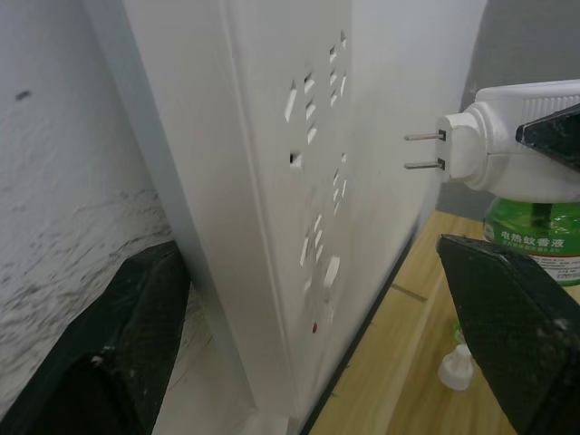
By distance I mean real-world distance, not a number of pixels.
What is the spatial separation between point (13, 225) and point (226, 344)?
0.198 feet

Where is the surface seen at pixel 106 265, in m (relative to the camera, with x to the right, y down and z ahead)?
(-0.047, 0.013, 0.090)

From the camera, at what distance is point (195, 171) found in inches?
2.72

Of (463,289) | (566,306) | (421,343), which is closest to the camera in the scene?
(566,306)

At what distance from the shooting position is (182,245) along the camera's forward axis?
8.2cm

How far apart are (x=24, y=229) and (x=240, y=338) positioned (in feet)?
0.189

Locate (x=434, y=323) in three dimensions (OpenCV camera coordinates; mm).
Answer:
(159, 118, 394)

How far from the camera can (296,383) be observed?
0.113m

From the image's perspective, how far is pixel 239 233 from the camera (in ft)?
0.254

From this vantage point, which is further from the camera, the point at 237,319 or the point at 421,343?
the point at 421,343

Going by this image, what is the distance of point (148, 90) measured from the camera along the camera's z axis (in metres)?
0.062

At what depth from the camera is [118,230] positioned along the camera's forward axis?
9.0 cm

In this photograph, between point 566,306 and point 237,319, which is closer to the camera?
point 566,306

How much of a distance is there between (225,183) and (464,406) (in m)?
0.344

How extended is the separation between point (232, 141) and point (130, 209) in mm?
41

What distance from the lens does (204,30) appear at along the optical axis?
56 mm

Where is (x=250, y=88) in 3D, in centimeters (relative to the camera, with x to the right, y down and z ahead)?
(-0.7, -2.3, 6.3)

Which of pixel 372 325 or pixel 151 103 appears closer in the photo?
pixel 151 103

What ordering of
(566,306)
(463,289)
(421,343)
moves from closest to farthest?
(566,306) < (463,289) < (421,343)

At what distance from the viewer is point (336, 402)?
0.320 m

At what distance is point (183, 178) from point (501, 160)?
11.2 centimetres

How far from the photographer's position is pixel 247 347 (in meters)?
0.101
